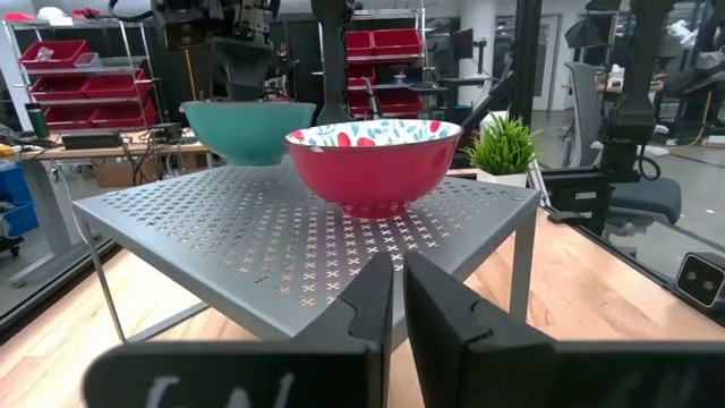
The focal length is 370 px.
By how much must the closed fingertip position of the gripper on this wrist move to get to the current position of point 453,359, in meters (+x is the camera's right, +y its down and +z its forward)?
(0.005, 0.008, -0.045)

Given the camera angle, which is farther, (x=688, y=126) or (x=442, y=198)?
(x=688, y=126)

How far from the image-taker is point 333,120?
28.08 inches

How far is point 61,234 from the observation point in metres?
2.553

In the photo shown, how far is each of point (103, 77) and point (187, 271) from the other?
258.6 cm

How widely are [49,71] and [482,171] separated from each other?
2.622 meters

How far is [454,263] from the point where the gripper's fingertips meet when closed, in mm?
80

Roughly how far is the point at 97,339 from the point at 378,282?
42.8 centimetres

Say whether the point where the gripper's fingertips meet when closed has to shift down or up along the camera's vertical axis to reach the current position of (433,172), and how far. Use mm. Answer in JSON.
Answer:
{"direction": "up", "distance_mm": 38}

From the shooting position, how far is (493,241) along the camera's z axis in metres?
0.215

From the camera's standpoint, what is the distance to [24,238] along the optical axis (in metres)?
2.819

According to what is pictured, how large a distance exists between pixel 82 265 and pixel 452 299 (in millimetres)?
617

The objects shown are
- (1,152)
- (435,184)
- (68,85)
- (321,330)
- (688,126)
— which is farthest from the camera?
(688,126)

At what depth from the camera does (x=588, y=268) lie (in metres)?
0.468

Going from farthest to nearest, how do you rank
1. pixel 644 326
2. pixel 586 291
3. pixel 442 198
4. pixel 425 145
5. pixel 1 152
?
pixel 1 152 → pixel 586 291 → pixel 644 326 → pixel 442 198 → pixel 425 145

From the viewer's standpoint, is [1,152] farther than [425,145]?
Yes

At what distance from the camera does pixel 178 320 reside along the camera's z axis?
40.3cm

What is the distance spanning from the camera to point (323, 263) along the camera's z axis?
0.619 ft

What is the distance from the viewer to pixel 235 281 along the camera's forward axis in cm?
17.7

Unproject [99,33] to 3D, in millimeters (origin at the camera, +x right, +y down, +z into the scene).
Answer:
(-3079, -2008, 4188)

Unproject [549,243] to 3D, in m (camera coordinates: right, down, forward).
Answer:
(0.273, 0.053, 0.541)

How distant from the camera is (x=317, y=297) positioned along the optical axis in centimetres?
15.9

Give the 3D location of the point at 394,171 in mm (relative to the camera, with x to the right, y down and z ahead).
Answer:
(15, -18, 189)

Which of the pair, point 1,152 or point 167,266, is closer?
point 167,266

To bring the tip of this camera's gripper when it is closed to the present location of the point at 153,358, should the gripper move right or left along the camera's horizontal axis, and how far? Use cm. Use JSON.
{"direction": "left", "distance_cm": 3.0}

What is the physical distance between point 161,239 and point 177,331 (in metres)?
0.204

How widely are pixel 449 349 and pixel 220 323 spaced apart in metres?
0.386
